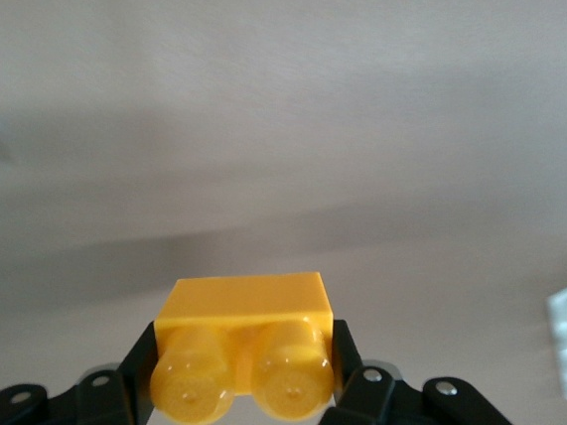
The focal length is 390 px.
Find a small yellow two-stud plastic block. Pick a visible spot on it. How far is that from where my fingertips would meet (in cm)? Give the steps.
Where the fingertips would meet: at (249, 336), depth: about 16.4 cm
Small yellow two-stud plastic block: at (240, 335), depth: about 13.3 cm
Forward = object depth - fingertip depth = 13.3 - 16.4 = -3.1 cm
Right of the fingertips: about -0.1 cm
Down from the fingertips: about -1.2 cm
Straight-line distance = sqrt(forward^2 + right^2 + down^2) = sqrt((-3.1)^2 + (-0.1)^2 + (-1.2)^2) = 3.3 cm
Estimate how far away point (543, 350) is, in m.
0.36
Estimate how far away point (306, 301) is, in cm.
14.4
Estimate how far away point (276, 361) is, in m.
0.12
